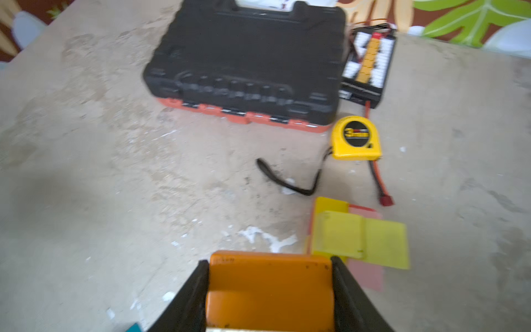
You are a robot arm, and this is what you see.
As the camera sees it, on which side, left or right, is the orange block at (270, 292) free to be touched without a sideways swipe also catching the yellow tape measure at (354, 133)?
Left.
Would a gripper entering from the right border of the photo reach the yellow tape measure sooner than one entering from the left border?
Yes.
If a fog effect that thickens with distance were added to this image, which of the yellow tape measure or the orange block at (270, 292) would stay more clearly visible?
The orange block.
